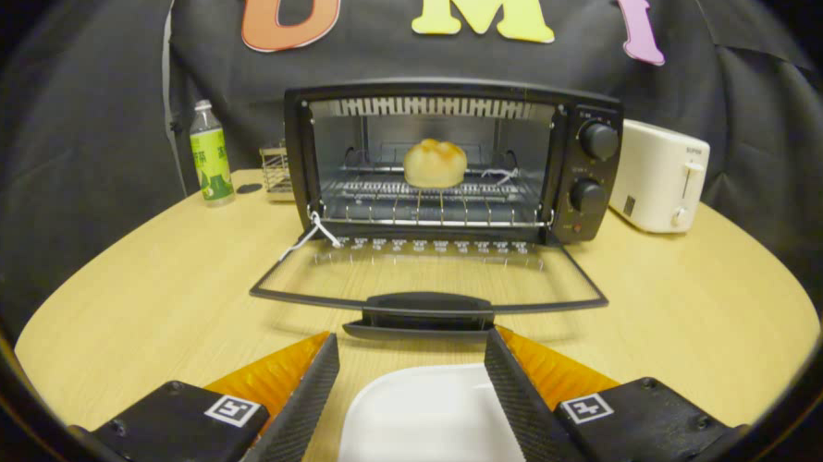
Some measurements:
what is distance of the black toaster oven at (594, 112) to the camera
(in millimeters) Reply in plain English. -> The range from the camera to the black toaster oven at (594, 112) is 227 millimeters.
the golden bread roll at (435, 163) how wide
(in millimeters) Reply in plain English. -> The breadth of the golden bread roll at (435, 163) is about 62 millimeters.
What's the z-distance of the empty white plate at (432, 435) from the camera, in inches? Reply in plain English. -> The camera is separated from the empty white plate at (432, 435) by 5 inches.
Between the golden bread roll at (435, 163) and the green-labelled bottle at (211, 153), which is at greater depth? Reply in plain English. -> Out of the golden bread roll at (435, 163) and the green-labelled bottle at (211, 153), the one further from the camera is the green-labelled bottle.
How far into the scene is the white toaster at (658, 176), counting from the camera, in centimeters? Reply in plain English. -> The estimated depth of the white toaster at (658, 176) from the camera is 30 centimeters.
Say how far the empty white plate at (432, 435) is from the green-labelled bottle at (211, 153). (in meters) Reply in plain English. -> distance from the empty white plate at (432, 435) to the green-labelled bottle at (211, 153) is roughly 0.51 meters
